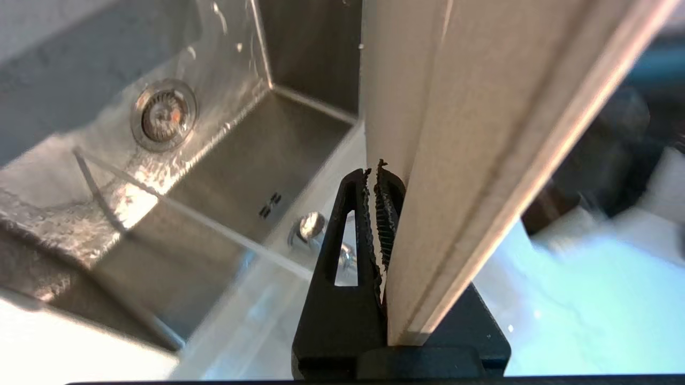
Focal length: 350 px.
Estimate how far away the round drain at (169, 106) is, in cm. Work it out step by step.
Physical span ≈ 10.6 cm
Edge pixels: (142, 146), (185, 84)
Span in the image = sqrt((185 - 142)^2 + (146 - 84)^2) = 75 px
Distance from the camera = focal length * physical span / span in the image = 350 * 10.6 / 75 = 49.5 cm
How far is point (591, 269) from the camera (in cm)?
56.7
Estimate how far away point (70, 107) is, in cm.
37.5
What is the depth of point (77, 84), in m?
0.37
